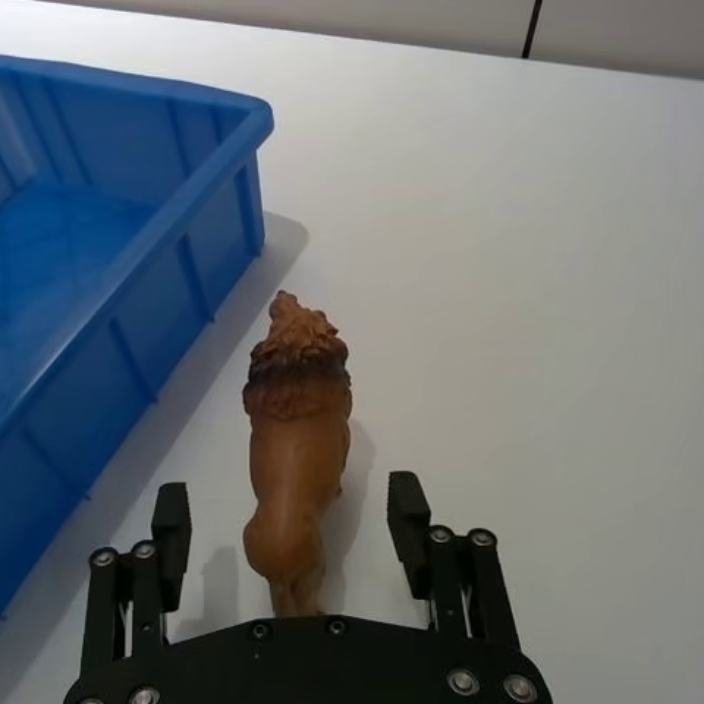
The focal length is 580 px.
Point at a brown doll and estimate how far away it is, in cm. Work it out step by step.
Position in the image: (298, 396)
Edges: (250, 454), (346, 454)
Size in the image = 346 - 250 = 96 px
True size: about 2.9 cm
Depth = focal length * true size / size in the image = 580 * 2.9 / 96 = 17.5 cm
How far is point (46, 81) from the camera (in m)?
0.287
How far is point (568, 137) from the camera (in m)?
0.329
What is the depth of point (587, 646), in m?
0.176
